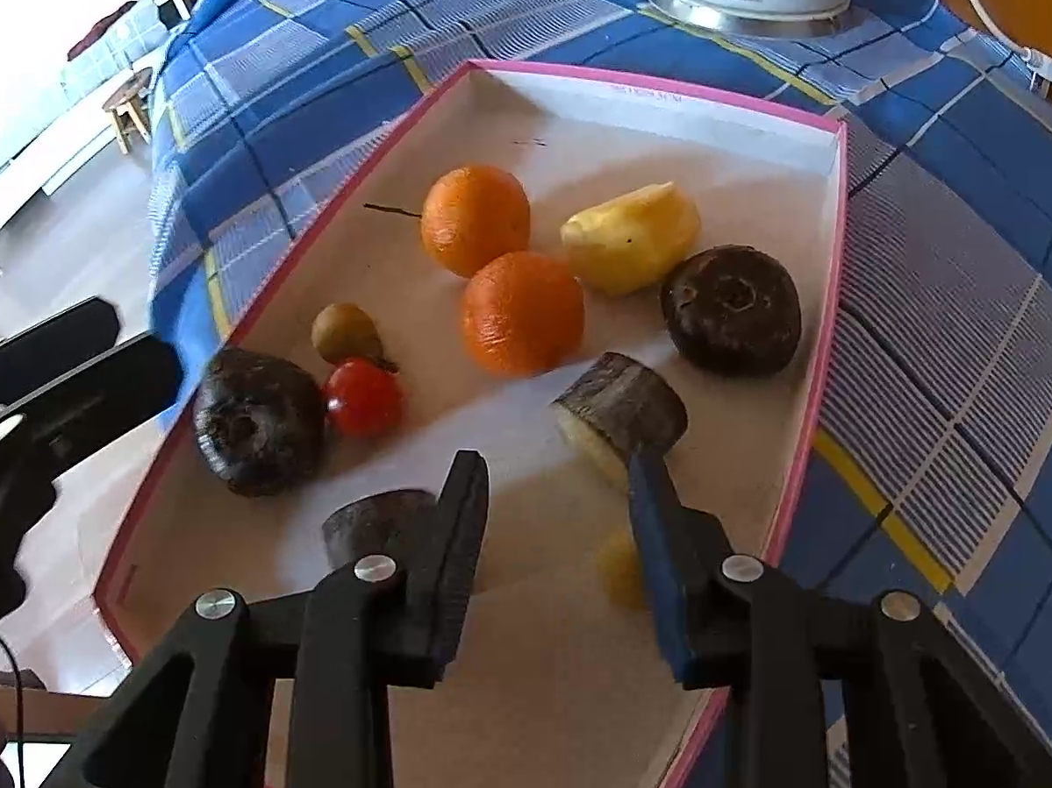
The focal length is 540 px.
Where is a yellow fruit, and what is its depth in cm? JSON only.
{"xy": [624, 242], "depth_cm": 17.1}
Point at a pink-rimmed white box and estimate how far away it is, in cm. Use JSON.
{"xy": [556, 732], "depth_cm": 11.8}
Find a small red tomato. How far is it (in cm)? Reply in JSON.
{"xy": [361, 392], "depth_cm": 16.3}
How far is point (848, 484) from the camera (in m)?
0.15
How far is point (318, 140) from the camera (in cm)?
27.6
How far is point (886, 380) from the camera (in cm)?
16.5
